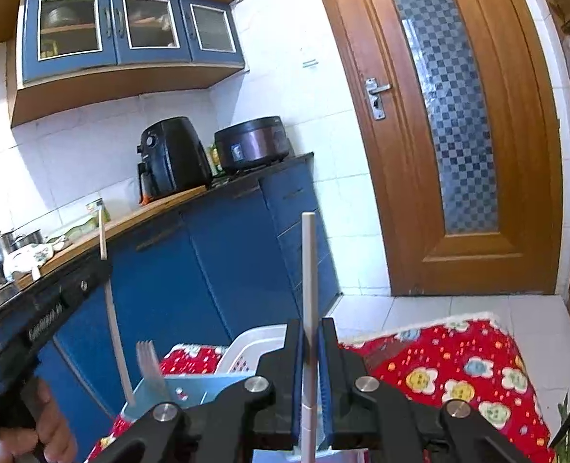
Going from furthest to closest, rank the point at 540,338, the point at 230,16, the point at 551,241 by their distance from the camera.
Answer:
1. the point at 230,16
2. the point at 551,241
3. the point at 540,338

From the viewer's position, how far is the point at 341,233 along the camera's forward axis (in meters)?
1.49

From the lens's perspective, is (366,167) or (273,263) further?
(366,167)

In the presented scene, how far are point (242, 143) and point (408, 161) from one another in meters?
0.70

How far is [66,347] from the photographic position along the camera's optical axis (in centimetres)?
49.4

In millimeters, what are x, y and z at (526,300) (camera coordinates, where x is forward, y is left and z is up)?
(1012, -1109, -300)

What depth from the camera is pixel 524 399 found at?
0.20m

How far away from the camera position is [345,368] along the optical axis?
0.09 m

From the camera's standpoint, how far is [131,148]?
1172 millimetres

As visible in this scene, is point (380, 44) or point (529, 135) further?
point (380, 44)

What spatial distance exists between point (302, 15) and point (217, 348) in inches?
55.29

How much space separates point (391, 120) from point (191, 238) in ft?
2.98

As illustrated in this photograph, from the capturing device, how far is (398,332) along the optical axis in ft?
1.27

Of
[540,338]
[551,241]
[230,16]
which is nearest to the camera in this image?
[540,338]

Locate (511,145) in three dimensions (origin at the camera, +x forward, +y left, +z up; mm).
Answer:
(896, -890, 367)

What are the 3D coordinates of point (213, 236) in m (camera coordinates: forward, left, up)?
(0.906, 0.222, -0.013)

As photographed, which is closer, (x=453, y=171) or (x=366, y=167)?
(x=453, y=171)

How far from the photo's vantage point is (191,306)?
812mm

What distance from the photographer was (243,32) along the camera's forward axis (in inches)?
51.48

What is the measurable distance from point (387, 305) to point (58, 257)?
1.38 m

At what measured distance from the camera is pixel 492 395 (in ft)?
0.76

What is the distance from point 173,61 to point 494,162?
1.36m

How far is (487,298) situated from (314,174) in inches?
41.15
